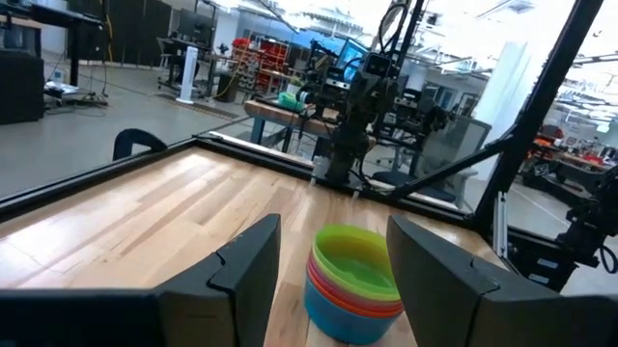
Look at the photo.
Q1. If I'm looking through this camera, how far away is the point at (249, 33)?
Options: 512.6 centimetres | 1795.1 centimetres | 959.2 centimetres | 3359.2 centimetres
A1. 512.6 centimetres

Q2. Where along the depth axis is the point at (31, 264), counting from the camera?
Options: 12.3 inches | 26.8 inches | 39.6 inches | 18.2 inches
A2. 12.3 inches

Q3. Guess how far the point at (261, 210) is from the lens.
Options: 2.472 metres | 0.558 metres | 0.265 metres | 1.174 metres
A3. 0.558 metres

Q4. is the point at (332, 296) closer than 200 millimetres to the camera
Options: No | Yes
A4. No

